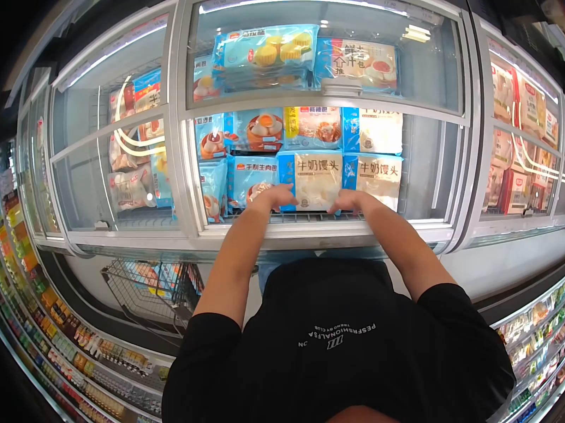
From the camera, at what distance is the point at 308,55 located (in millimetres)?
466

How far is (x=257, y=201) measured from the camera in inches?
19.85

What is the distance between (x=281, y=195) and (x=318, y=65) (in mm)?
445

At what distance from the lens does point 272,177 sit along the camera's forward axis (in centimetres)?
76.9

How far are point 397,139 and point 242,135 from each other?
0.54 metres

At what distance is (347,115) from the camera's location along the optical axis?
642 mm

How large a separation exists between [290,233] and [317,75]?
50.4 cm

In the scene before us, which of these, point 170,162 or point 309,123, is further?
point 309,123

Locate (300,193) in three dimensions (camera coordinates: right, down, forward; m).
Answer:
(0.062, -0.063, 0.737)

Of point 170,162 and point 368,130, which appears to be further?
point 368,130

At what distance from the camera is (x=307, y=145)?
73.1 cm

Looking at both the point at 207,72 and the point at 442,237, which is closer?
the point at 442,237

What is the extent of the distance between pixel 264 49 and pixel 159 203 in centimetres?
76.1

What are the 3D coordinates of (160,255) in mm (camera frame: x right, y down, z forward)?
(-530, 182, 814)

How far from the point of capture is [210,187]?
2.349 feet

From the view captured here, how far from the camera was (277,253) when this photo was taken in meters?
0.66

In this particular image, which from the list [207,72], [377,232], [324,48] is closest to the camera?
[377,232]

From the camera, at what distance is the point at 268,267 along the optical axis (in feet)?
2.00

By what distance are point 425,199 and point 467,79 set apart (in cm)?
39.2

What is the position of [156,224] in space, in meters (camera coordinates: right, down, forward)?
(-0.521, 0.046, 0.782)

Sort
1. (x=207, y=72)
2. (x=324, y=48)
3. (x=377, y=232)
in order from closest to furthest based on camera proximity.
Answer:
(x=377, y=232), (x=324, y=48), (x=207, y=72)

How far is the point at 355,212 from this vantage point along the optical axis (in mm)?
665

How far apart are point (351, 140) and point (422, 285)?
0.54m
